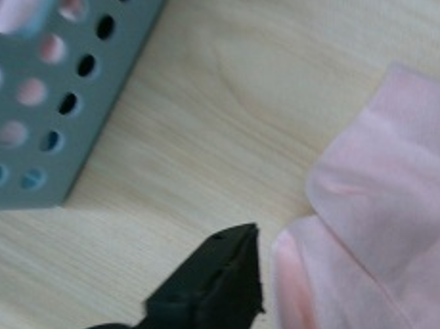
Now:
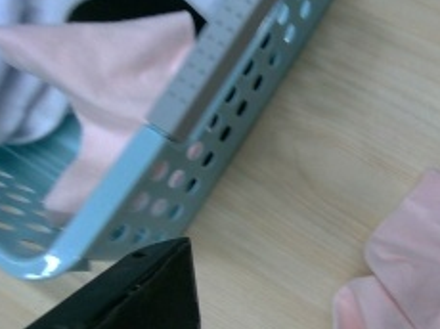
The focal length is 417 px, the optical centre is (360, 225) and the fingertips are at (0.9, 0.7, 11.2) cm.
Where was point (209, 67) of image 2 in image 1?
out of view
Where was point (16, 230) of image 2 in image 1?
out of view
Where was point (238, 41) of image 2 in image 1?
out of view
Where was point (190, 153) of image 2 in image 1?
[42, 53]
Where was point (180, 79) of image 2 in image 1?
out of view
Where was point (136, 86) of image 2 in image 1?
out of view
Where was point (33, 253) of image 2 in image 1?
out of view
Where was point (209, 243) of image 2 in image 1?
[116, 183]
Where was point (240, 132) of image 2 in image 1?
[136, 29]
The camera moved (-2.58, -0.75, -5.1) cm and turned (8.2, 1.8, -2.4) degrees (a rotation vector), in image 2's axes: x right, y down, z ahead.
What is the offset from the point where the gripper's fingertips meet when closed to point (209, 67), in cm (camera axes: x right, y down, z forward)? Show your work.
In image 1: out of view, so can't triangulate
Depth by eye ≈ 14.1 cm
Right of the camera = (x − centre x) × depth ÷ focal length = (209 − 360) × 14.1 ÷ 417 = -5.1 cm
Down from the camera = (y − centre y) × depth ÷ focal length = (67 − 225) × 14.1 ÷ 417 = -5.3 cm
From the fingertips = (right, down, depth) − fingertips = (-5.1, -5.3, 14.1) − (0.9, 0.7, 11.2) = (-6.0, -6.0, 2.9) cm
Between the fingers? no
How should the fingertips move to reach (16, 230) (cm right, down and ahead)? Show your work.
In image 1: out of view, so can't triangulate
Depth by eye ≈ 15.7 cm
Right of the camera = (x − centre x) × depth ÷ focal length = (16 − 360) × 15.7 ÷ 417 = -13.0 cm
Down from the camera = (y − centre y) × depth ÷ focal length = (230 − 225) × 15.7 ÷ 417 = 0.2 cm
From the fingertips = (right, down, depth) − fingertips = (-13.0, 0.2, 15.7) − (0.9, 0.7, 11.2) = (-13.9, -0.5, 4.5) cm
Between the fingers? no
